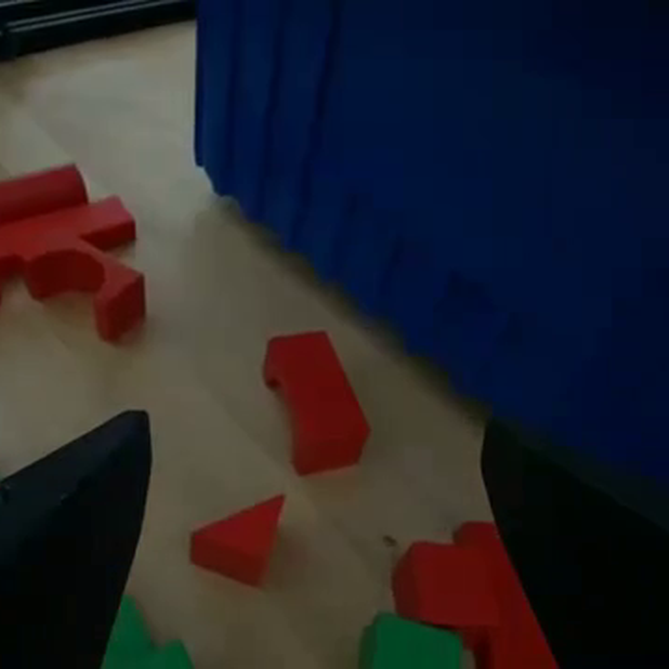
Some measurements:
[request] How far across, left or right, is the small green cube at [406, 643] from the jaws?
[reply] right 4.1 cm
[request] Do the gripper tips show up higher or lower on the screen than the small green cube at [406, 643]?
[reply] higher
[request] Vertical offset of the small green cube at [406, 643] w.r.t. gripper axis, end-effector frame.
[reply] down 11.9 cm
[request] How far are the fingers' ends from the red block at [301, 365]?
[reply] 18.0 cm
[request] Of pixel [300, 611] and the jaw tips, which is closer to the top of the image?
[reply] the jaw tips
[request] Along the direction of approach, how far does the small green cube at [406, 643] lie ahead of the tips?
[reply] 6.3 cm
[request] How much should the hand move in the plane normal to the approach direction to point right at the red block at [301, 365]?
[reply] right 1.0 cm, then down 5.8 cm
